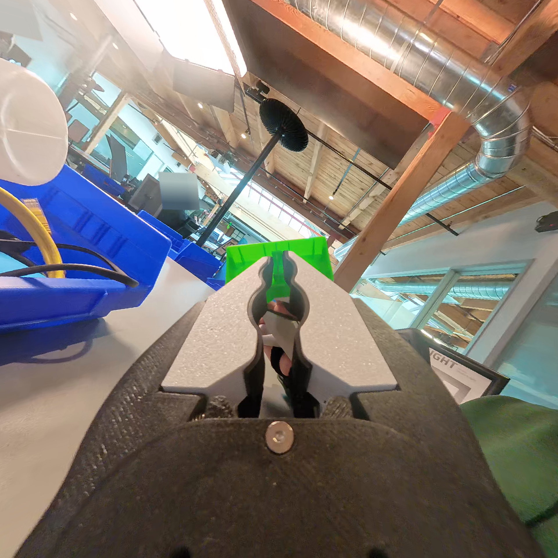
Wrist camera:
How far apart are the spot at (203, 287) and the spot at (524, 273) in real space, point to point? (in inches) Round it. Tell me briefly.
Going straight from the spot at (203, 287) to the spot at (524, 273) covers 105 in.
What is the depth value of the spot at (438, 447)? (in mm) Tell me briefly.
The distance from the camera to the spot at (438, 447) is 52 mm.
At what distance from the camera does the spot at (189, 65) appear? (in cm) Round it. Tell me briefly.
The distance from the camera to the spot at (189, 65) is 61 cm.
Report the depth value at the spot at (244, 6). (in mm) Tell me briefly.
Along the camera's viewing axis, the spot at (244, 6) is 2086 mm out.
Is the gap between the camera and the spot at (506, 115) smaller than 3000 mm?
yes
